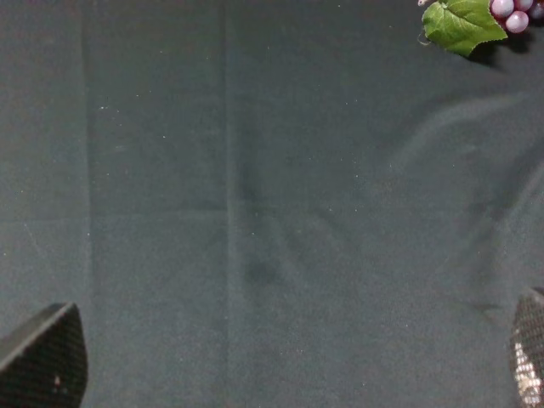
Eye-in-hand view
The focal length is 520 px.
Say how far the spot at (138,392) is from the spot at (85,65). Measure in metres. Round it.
0.29 m

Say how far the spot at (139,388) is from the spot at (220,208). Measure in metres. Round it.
0.14 m

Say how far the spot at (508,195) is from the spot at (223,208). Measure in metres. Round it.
0.22 m

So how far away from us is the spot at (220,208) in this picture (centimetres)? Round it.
39 cm

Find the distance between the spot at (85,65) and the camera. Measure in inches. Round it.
18 in

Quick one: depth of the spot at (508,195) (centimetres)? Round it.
40 cm

